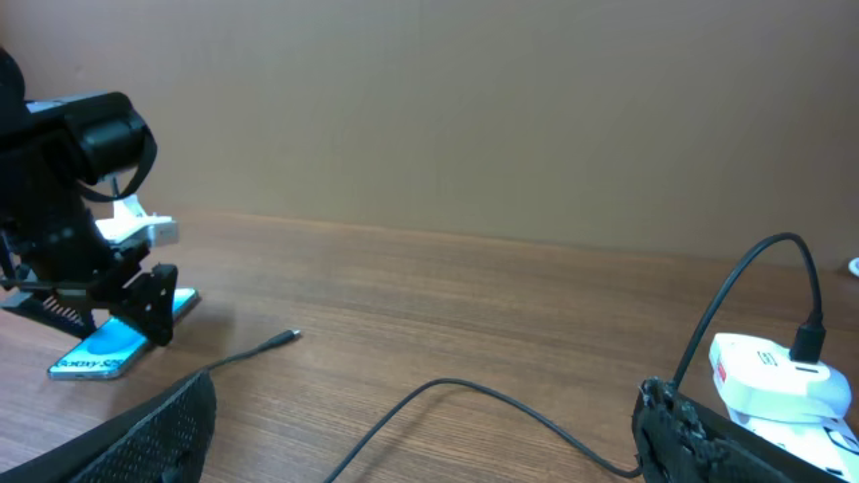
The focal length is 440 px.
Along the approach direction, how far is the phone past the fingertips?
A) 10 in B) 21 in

A

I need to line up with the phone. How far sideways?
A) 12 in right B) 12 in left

B

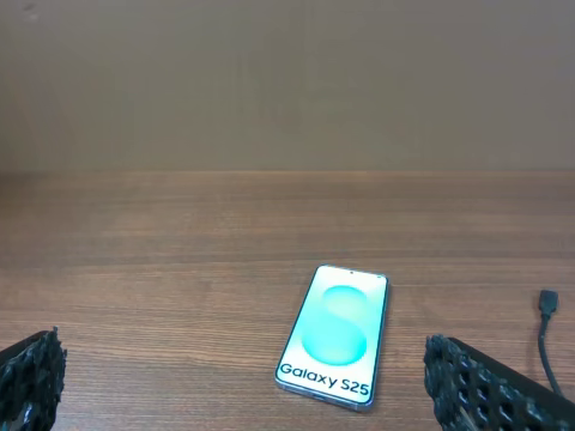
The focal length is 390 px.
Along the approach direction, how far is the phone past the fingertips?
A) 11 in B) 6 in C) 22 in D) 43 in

B

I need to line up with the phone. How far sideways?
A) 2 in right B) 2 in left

A

